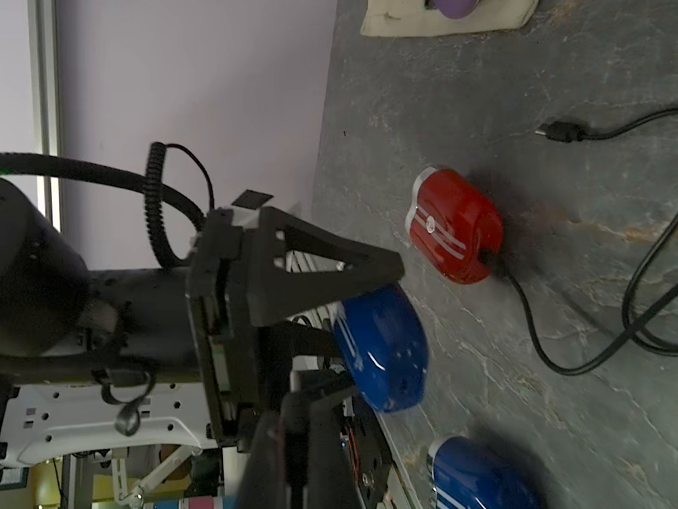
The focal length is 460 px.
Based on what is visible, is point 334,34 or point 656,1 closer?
point 656,1

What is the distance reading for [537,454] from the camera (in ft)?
0.88

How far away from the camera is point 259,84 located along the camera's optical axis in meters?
0.62

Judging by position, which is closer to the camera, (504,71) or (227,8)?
(504,71)

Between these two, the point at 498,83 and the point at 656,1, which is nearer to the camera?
the point at 656,1

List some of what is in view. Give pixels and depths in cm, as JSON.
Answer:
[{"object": "blue electric shaver", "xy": [381, 350], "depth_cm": 21.5}, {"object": "red shaver", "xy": [456, 225], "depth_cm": 27.8}]

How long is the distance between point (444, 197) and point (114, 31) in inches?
20.05

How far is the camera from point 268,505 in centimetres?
7.3

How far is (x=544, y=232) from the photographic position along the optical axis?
25.5cm

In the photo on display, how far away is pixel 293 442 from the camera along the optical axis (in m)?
0.09

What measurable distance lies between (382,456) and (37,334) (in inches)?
13.02

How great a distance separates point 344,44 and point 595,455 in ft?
1.54

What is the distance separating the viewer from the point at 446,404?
349 mm

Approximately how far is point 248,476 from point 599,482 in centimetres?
21.0

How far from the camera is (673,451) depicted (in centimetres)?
20.1

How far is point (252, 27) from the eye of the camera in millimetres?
587

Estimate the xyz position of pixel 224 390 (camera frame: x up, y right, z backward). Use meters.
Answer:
(-0.059, -0.056, -0.226)

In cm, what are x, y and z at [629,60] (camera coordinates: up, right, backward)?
(8.0, 12.5, -20.3)
